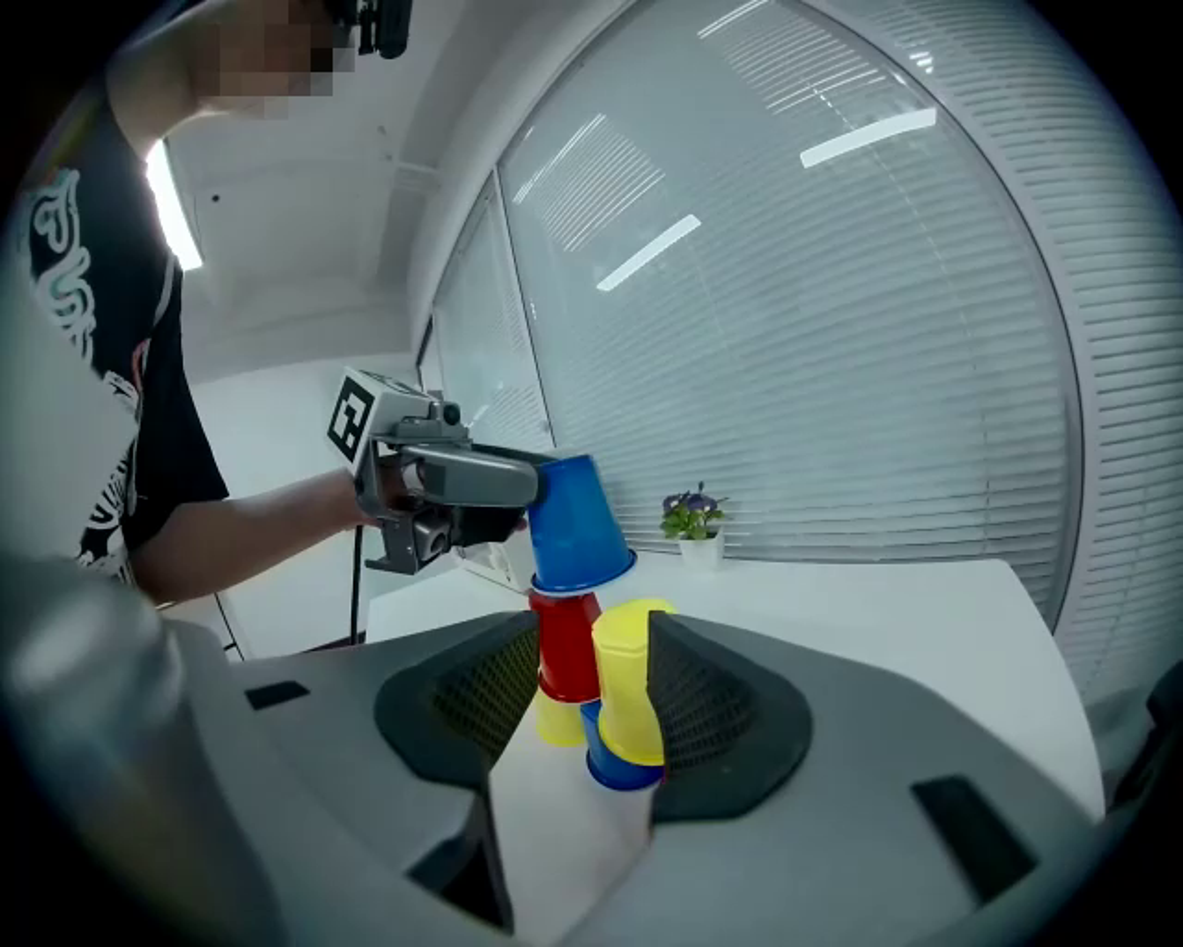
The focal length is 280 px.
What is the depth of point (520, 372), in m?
0.911
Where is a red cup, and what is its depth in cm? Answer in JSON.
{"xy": [568, 679], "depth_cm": 16.0}
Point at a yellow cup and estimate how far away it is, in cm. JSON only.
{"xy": [631, 731], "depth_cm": 11.6}
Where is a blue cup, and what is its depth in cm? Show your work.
Position in the image: (581, 550)
Endpoints: (539, 468), (592, 586)
Apparent size = √((592 − 539)² + (586 − 468)²) = 129 px
Real size ≈ 7.4 cm
Distance = focal length × real size / apparent size = 280 × 7.4 / 129 = 16.1 cm
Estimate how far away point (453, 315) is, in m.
1.339
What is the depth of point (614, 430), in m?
0.665
